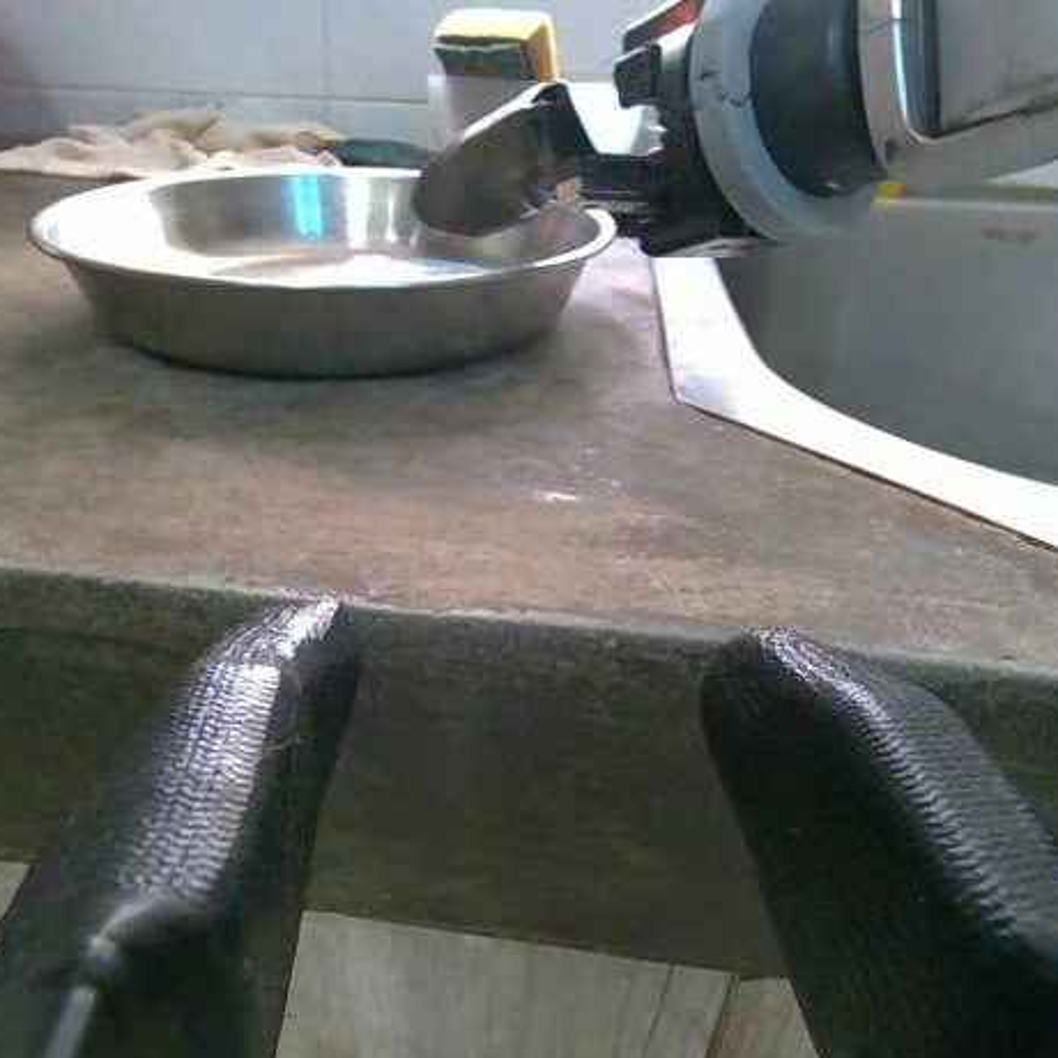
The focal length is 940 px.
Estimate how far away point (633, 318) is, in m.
0.297
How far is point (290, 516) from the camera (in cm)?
17.6
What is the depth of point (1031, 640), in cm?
14.6
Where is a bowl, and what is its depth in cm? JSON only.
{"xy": [304, 247], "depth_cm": 34.3}
